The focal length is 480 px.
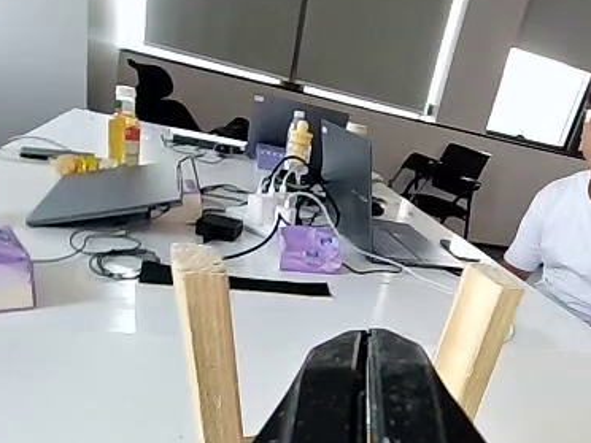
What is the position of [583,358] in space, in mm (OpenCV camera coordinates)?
(461, 214, 703)

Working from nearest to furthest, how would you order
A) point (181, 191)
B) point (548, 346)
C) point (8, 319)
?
point (8, 319), point (548, 346), point (181, 191)

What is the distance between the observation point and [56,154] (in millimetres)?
1245

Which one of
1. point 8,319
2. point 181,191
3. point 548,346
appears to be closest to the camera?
point 8,319

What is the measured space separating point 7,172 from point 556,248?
1242 mm

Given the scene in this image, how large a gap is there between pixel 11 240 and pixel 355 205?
597mm

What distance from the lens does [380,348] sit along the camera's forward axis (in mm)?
80

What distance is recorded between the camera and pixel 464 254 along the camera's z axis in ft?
3.747

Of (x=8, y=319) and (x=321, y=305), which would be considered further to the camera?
(x=321, y=305)

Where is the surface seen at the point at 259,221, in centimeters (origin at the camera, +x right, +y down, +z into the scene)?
(-7.0, 0.2, 99.8)

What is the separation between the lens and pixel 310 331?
645 millimetres

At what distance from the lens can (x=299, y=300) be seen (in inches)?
28.82

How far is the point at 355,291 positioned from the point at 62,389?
475mm

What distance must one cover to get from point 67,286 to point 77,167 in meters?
0.548

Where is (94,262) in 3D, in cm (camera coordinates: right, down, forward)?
(-28.4, 6.3, 73.0)

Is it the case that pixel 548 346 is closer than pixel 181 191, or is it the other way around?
pixel 548 346

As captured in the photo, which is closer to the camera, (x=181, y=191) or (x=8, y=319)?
(x=8, y=319)

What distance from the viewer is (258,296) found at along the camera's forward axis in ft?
2.363

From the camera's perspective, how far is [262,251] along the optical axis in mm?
901

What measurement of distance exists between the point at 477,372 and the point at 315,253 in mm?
606

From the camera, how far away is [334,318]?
2.283 feet

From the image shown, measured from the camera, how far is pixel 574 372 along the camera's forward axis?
655 mm

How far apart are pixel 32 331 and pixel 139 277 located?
7.28 inches
